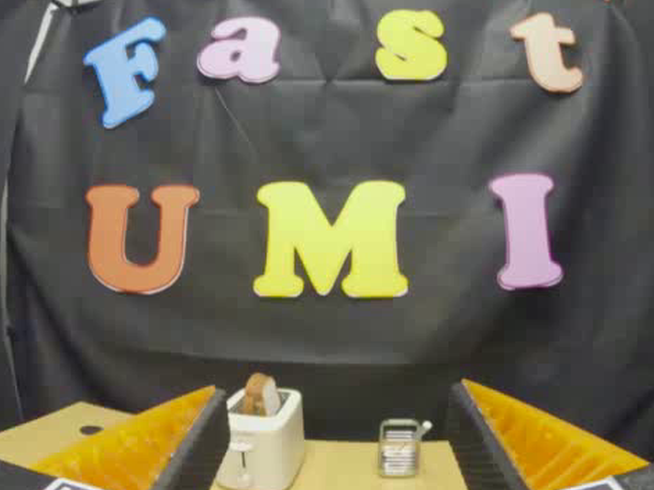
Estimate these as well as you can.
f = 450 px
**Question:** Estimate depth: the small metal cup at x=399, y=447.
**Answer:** 71.4cm or so.

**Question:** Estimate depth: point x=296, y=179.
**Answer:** 107.7cm or so.

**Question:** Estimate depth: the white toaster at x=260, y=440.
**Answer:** 62.9cm or so.

